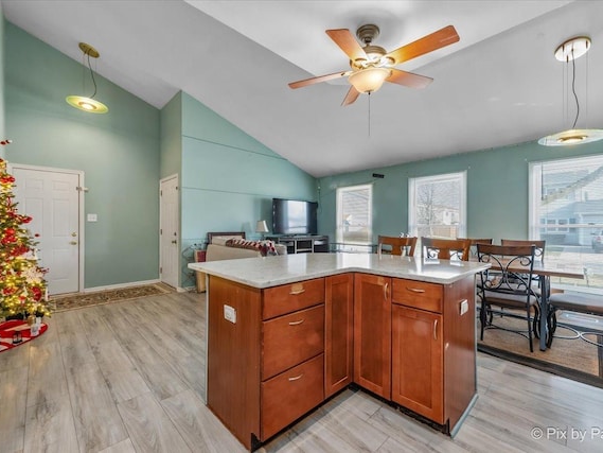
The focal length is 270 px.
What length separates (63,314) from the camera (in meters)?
3.80

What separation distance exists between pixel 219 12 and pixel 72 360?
327 centimetres

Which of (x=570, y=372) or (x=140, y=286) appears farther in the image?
(x=140, y=286)

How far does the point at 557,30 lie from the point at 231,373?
3.92m

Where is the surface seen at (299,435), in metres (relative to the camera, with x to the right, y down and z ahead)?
(-0.01, 1.22, 1.59)

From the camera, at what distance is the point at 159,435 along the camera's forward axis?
5.36 ft

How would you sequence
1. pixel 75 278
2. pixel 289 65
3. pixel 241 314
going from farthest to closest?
pixel 75 278, pixel 289 65, pixel 241 314

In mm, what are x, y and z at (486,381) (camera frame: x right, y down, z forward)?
(1457, 1209, 2059)

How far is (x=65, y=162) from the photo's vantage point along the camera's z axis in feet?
15.9

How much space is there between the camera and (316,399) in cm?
170

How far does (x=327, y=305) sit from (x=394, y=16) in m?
2.34

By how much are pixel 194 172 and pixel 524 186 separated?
561 cm

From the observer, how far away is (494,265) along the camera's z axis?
107 inches

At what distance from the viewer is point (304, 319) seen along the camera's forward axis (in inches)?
63.6

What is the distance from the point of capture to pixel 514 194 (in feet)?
13.7

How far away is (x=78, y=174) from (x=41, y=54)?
197 centimetres

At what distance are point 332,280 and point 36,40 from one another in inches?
249

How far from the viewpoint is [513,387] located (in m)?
1.97

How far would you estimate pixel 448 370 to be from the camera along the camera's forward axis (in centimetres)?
153

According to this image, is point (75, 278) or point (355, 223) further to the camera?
point (355, 223)

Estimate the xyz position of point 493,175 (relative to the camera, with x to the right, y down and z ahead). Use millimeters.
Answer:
(3232, -855, 4410)

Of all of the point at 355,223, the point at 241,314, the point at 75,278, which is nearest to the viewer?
the point at 241,314

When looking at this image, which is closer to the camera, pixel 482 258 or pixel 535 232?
pixel 482 258
